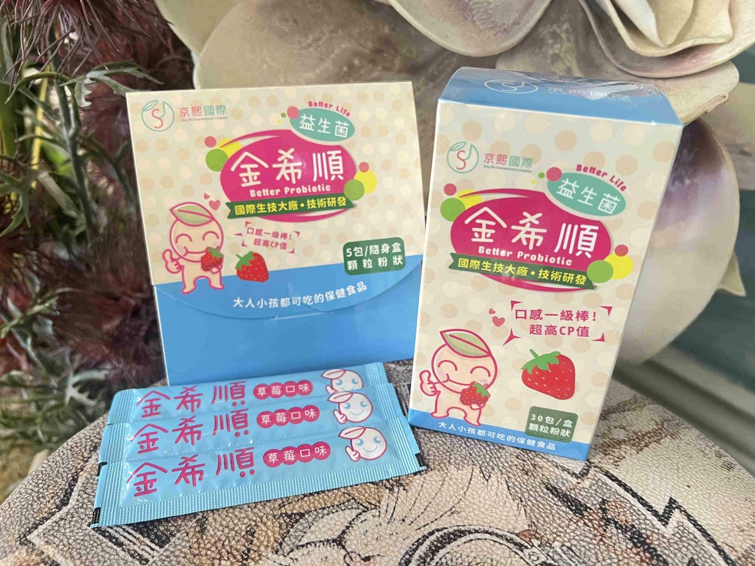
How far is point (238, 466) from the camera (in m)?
0.204
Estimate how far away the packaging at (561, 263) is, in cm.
23.4
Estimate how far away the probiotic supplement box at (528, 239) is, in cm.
23.4
